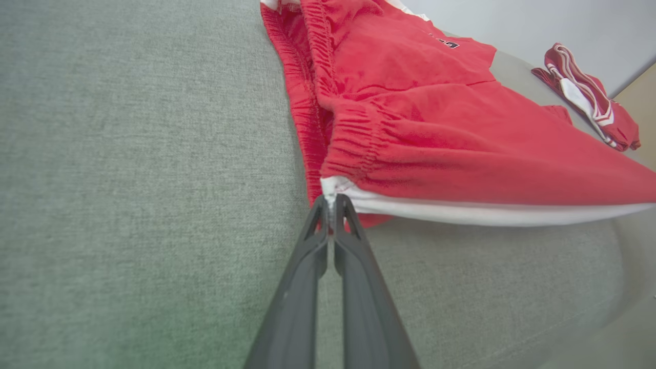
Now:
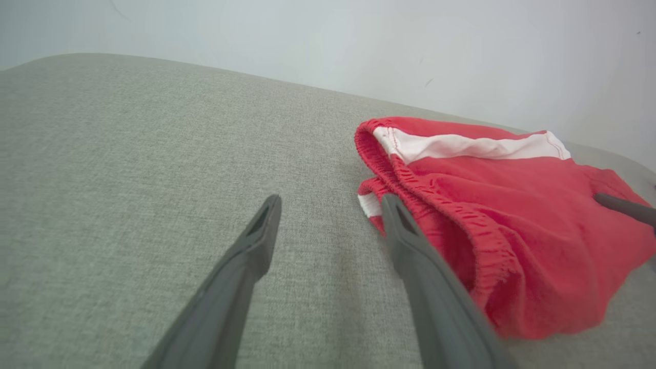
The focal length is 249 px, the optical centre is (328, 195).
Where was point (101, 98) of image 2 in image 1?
out of view
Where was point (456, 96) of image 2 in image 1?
out of view
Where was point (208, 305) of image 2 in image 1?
on the gripper
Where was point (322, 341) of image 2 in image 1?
[207, 102]
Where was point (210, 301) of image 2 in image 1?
on the gripper
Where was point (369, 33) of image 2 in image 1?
out of view
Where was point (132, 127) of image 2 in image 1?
out of view
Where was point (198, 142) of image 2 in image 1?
out of view
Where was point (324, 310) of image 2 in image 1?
[209, 86]
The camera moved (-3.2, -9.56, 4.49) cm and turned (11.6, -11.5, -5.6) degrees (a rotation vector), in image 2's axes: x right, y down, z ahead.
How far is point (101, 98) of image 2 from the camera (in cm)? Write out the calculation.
Match in image 1: out of view, so can't triangulate
Depth: about 21.2 cm
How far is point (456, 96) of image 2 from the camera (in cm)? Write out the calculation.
Match in image 1: out of view, so can't triangulate
Depth: about 53.4 cm
